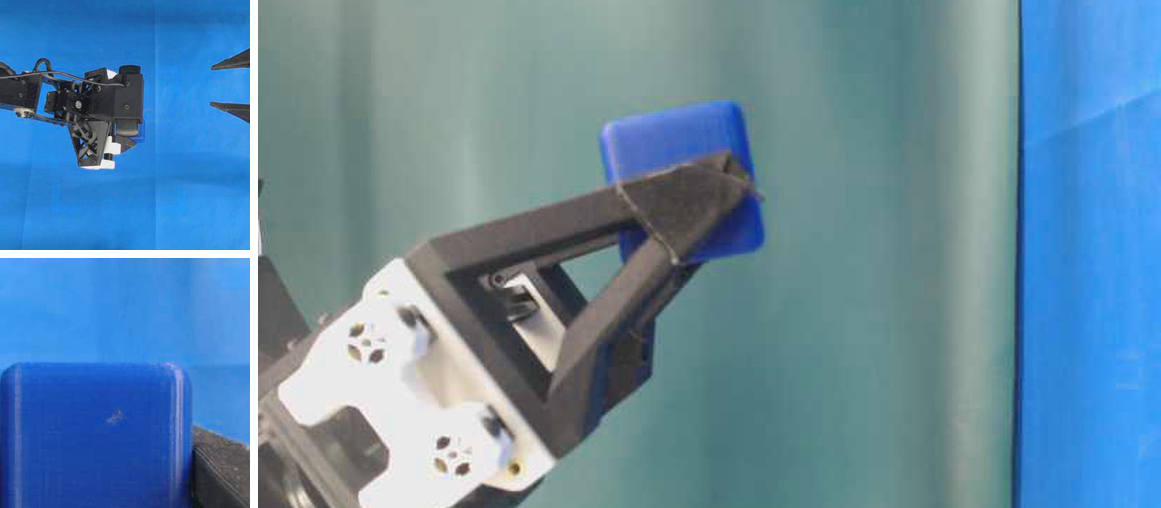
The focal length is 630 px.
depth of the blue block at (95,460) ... 0.13 meters
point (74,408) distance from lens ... 0.14 meters
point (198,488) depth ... 0.14 meters
